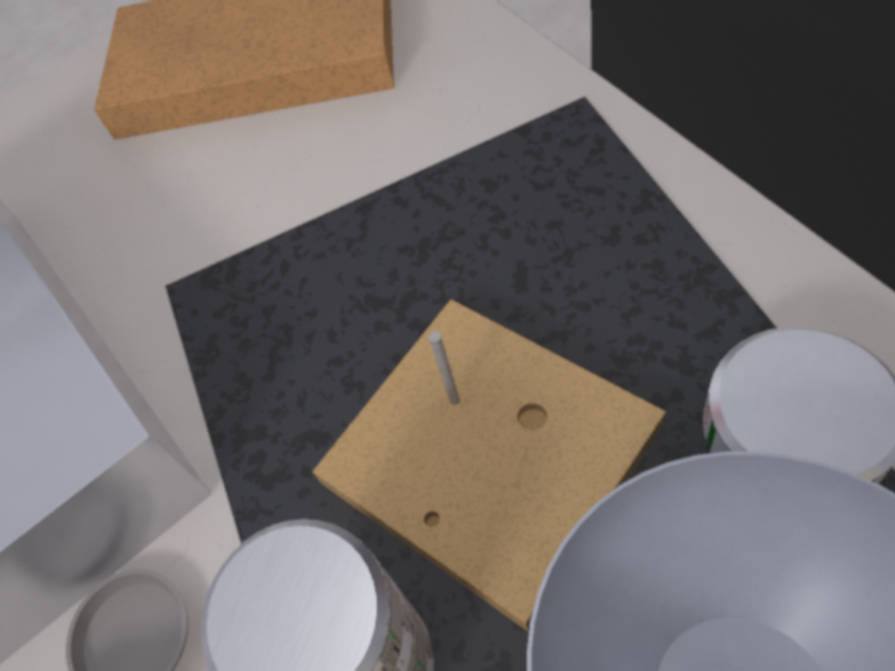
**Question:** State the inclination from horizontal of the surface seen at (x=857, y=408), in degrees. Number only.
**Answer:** 0

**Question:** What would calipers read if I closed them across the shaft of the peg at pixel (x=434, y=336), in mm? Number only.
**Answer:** 6

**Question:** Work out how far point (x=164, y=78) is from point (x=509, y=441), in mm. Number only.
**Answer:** 385

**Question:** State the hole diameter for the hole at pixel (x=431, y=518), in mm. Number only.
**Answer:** 8

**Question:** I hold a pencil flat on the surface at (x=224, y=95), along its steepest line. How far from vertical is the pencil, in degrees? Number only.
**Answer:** 0

